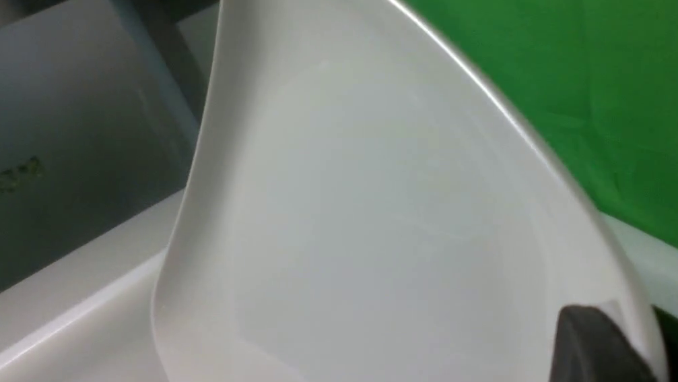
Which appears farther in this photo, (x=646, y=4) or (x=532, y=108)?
(x=532, y=108)

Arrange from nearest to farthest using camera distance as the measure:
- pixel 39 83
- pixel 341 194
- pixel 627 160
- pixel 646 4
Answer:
pixel 341 194, pixel 646 4, pixel 627 160, pixel 39 83

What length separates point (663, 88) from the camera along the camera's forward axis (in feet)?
1.119

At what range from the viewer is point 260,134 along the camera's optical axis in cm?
23.5

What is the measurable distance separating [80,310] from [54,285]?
0.250 m

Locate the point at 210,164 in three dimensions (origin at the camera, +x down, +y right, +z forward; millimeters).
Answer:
(-11, -53, 260)

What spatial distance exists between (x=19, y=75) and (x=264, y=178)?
43.79 inches

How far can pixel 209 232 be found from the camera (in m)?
0.274

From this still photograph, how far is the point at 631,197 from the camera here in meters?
0.408

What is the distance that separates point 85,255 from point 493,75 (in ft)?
1.761

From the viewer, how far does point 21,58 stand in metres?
1.164

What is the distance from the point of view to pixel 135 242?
0.745 meters

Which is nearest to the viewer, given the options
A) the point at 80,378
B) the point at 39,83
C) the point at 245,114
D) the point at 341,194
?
the point at 341,194

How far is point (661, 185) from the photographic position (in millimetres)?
382

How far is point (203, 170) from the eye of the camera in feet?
0.862

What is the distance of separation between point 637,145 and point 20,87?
1136mm

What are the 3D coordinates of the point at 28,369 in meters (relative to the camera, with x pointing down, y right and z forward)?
(0.139, -0.240, 0.497)

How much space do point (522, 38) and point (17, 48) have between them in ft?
3.385

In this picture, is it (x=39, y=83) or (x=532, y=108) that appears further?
(x=39, y=83)

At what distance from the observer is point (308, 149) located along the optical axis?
0.687ft

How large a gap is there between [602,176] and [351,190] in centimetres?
29.2

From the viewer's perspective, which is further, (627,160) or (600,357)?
(627,160)

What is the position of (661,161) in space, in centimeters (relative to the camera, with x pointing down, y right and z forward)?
(-1.9, 20.2, 37.1)
